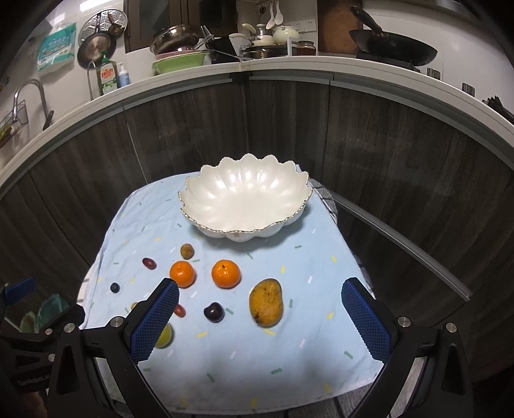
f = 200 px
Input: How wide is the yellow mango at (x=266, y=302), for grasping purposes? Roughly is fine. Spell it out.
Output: Five centimetres
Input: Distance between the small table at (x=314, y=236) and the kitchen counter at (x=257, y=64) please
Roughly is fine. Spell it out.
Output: Fifty-six centimetres
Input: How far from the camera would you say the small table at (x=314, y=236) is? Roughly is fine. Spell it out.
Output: Thirty-eight centimetres
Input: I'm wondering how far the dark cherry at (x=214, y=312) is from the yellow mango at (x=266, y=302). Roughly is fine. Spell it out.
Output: Eight centimetres
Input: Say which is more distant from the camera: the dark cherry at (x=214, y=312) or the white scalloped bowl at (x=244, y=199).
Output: The white scalloped bowl
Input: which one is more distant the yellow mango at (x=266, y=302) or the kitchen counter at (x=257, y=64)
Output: The kitchen counter
